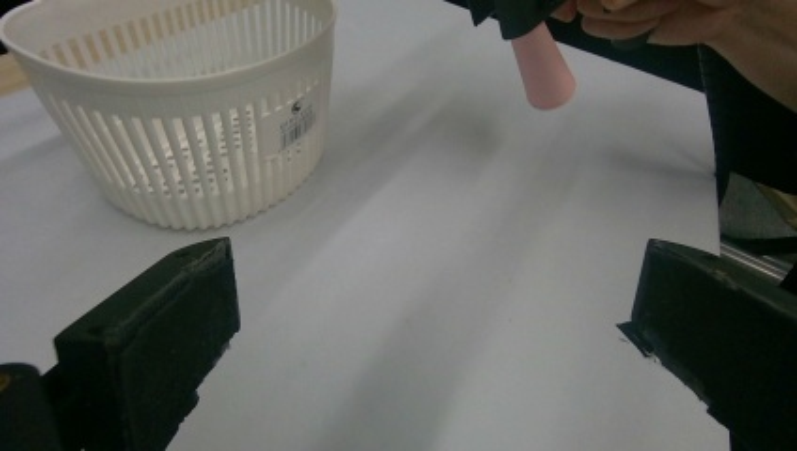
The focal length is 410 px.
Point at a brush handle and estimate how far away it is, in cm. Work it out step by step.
Pixel: (549, 81)
Endpoints: (523, 78), (563, 58)
Apparent span = sqrt((563 - 523)^2 + (78 - 58)^2) = 45 px
Actual span: about 2.5 cm
Depth = focal length * actual span / apparent span = 410 * 2.5 / 45 = 22.8 cm
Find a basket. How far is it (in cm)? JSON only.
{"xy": [181, 83], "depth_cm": 16.7}
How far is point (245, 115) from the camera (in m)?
0.20
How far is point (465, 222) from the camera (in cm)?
28.3
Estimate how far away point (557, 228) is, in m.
0.29
